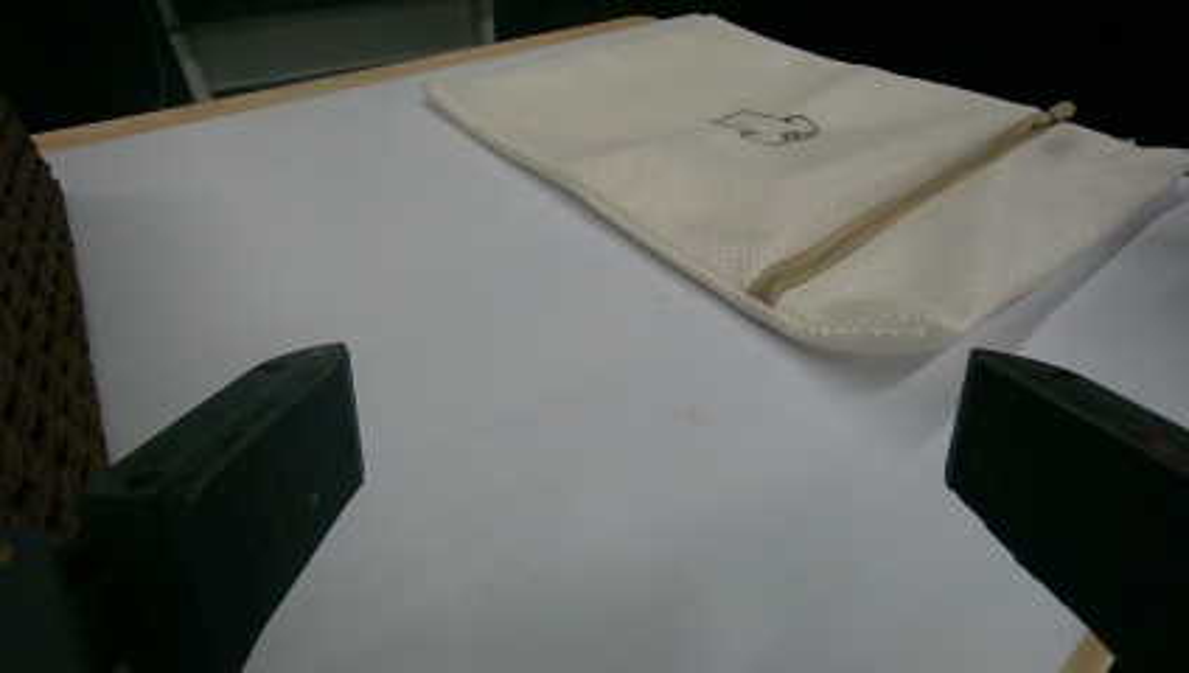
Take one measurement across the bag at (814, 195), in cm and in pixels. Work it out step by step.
True size: about 38.5 cm
Endpoints: (432, 102), (1075, 259)
Size in pixels = sqrt((1075 - 432)^2 + (259 - 102)^2) = 662 px
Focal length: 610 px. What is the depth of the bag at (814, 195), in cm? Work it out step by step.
Depth = focal length * true size / size in pixels = 610 * 38.5 / 662 = 35.5 cm
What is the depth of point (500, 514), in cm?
19.5
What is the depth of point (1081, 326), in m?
0.273
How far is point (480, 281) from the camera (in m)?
0.283
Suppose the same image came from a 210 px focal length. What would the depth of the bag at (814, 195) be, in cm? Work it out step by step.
Depth = focal length * true size / size in pixels = 210 * 38.5 / 662 = 12.2 cm
